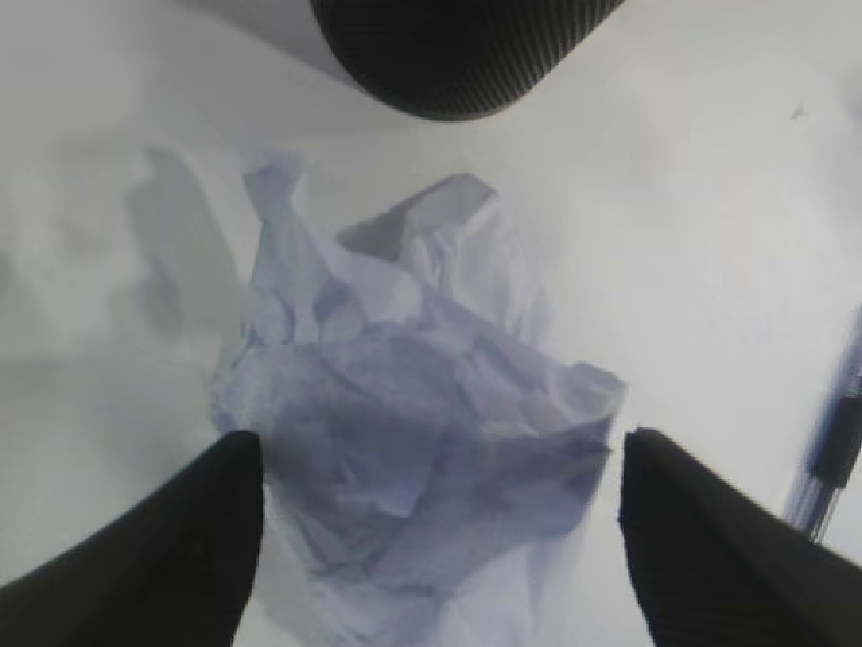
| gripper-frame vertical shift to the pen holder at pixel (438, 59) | 0.07 m up |
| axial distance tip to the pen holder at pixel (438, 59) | 0.07 m |
